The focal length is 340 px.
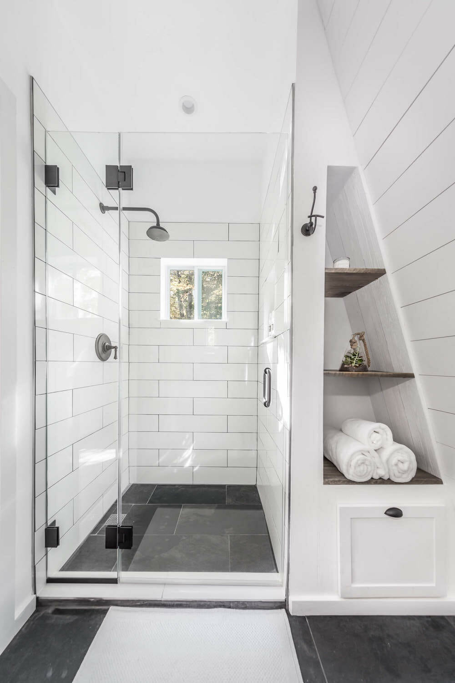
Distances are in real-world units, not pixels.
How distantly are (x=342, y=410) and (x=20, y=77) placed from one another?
2134 millimetres

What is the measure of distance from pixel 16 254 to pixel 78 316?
368 millimetres

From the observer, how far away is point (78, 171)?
1.61 metres

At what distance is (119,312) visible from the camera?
62.5 inches

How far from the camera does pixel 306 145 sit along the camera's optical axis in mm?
1458

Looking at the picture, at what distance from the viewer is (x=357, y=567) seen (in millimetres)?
1432

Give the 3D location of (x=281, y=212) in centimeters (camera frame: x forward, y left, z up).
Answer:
(158, -25, 60)

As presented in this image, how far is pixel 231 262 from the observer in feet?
5.30

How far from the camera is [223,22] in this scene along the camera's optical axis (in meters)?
1.58

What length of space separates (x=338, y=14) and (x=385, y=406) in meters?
1.68

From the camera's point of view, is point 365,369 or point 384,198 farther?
point 365,369

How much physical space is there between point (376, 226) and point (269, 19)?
1094 mm

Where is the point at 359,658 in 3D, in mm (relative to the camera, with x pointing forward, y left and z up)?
(1240, -482, -1155)

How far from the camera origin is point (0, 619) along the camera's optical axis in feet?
4.10

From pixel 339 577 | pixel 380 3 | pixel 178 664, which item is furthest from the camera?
pixel 339 577

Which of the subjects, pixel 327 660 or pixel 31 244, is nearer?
pixel 327 660

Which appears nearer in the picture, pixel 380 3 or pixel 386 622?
pixel 380 3

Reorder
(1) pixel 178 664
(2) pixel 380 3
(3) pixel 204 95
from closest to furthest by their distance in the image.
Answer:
(2) pixel 380 3 < (1) pixel 178 664 < (3) pixel 204 95

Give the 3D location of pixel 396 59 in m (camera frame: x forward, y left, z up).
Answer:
(1.02, -0.51, 0.85)

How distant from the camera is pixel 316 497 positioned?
146cm

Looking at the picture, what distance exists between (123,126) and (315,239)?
5.07 ft

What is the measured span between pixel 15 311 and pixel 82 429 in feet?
2.05

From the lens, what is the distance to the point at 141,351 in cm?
160
